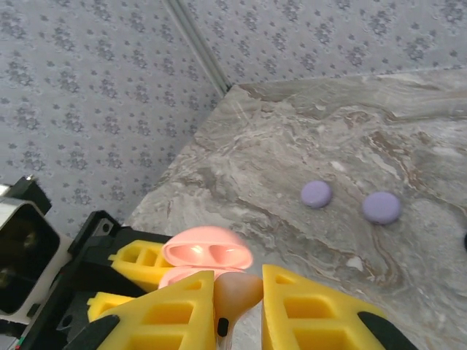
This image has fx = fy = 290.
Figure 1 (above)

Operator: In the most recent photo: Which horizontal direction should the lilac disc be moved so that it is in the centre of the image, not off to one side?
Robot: left
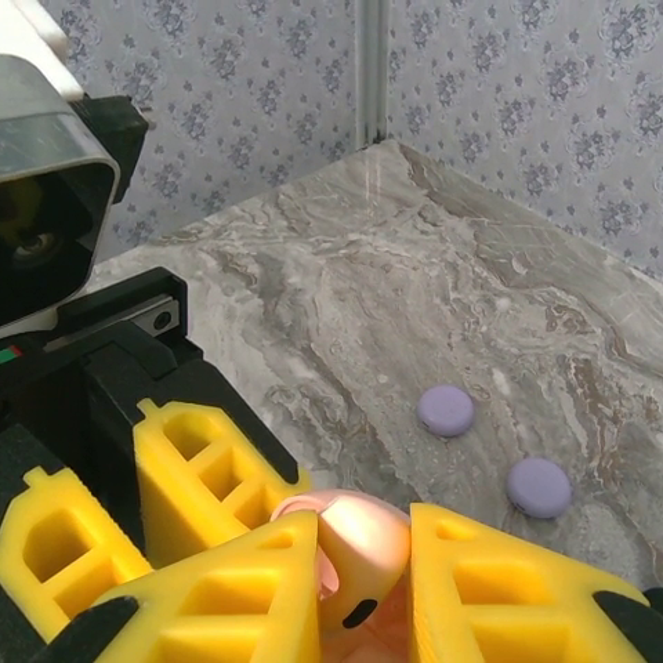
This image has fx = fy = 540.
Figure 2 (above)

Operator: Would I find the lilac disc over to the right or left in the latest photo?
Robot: right
